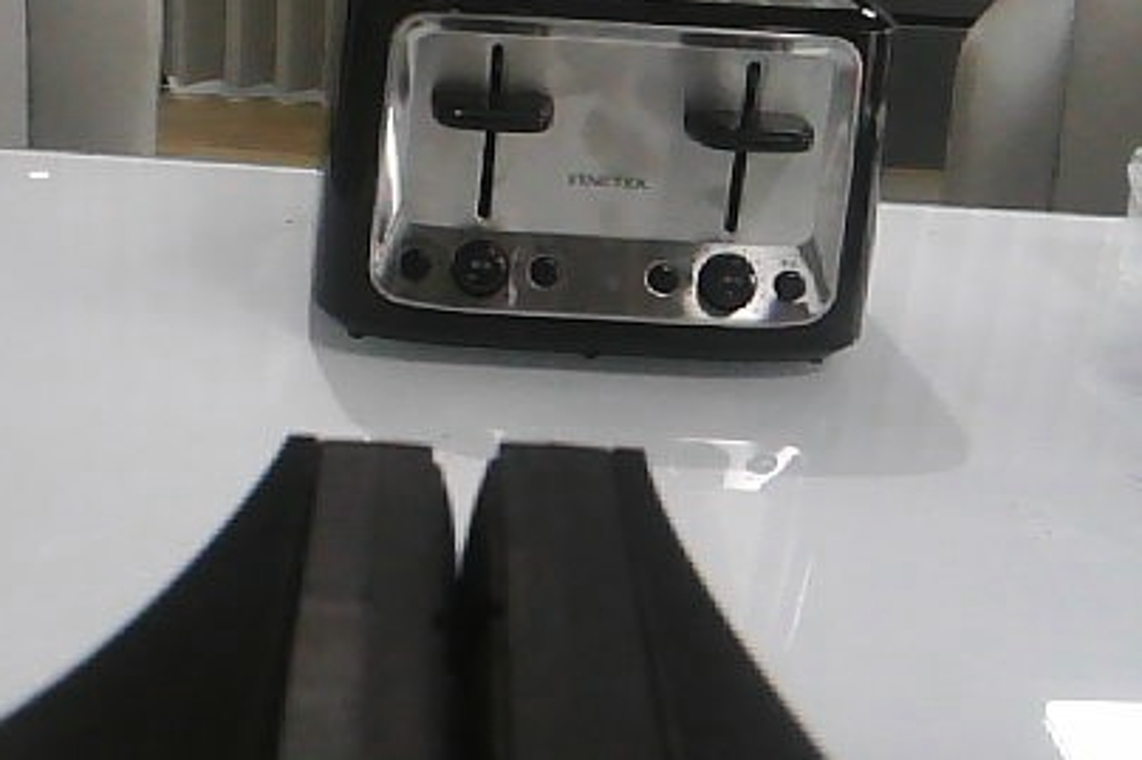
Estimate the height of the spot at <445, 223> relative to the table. 0.066 m.
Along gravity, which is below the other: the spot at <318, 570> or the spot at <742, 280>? The spot at <742, 280>.
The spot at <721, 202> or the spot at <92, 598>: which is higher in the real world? The spot at <721, 202>.
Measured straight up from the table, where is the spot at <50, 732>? 0.215 m.
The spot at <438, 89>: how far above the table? 0.130 m.
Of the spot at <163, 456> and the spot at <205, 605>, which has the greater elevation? The spot at <205, 605>.
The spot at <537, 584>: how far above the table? 0.212 m.
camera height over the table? 0.265 m.
